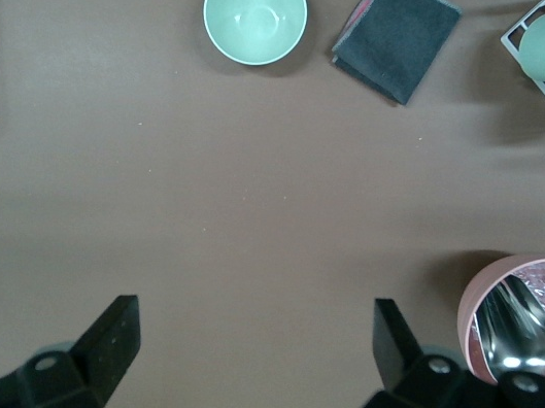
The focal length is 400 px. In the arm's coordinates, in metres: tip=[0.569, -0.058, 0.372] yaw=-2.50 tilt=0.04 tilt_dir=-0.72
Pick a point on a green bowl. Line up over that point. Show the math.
Green bowl: pixel (254, 6)
Spot straight below the gripper: (277, 184)
Offset right in the image ≈ -0.025 m
Offset up in the image ≈ 0.229 m
Image right, in the arm's axes = (cos(yaw), sin(yaw)) = (cos(-2.50), sin(-2.50)) = (-0.801, -0.598)
Image up, in the arm's axes = (-sin(yaw), cos(yaw)) = (0.598, -0.801)
Move = offset right · image right + offset up · image up = -0.025 · (-0.801, -0.598) + 0.229 · (0.598, -0.801) = (0.157, -0.168) m
Goal = tip + move = (0.569, -0.058) + (0.157, -0.168) = (0.726, -0.226) m
Length of the move = √(0.157² + (-0.168)²) = 0.230 m
Lined up already (within 0.02 m)? 0.230 ≥ 0.02, so no
